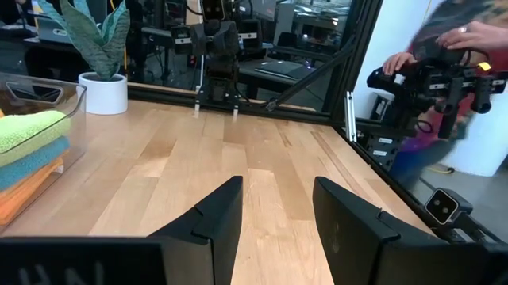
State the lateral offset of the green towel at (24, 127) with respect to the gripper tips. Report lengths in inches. 10.5in to the left
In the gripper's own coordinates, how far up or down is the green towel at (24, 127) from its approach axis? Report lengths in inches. 0.9in down
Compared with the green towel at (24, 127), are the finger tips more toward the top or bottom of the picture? Bottom
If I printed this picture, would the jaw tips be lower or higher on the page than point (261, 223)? Higher
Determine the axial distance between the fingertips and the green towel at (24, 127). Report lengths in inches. Around 6.8in
